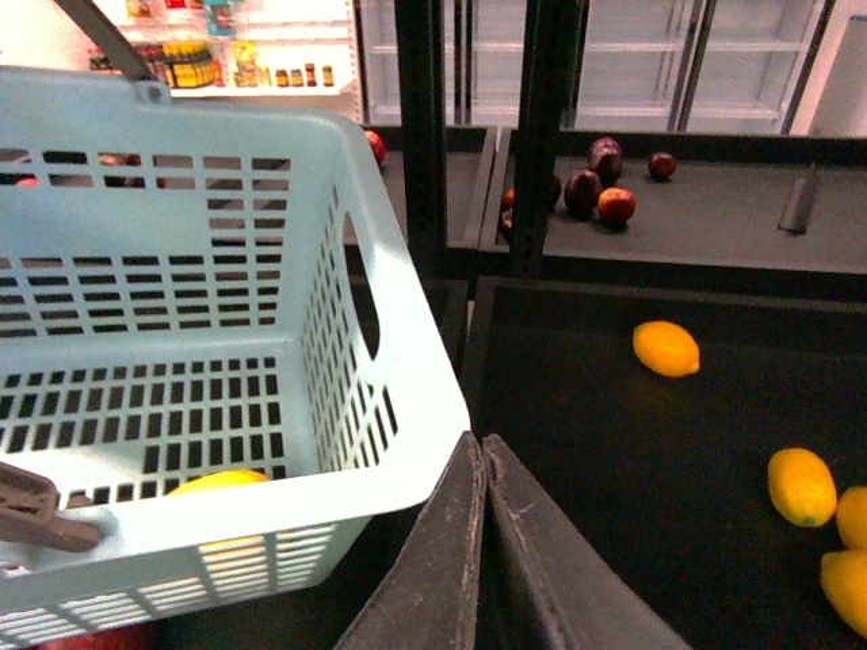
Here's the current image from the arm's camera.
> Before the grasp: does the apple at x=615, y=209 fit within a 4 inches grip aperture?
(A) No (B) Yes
(B)
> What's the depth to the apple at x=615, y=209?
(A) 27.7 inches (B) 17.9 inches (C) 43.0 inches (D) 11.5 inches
(C)
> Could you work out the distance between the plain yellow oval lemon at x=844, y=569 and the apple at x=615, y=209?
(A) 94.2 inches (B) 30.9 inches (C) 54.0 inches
(B)
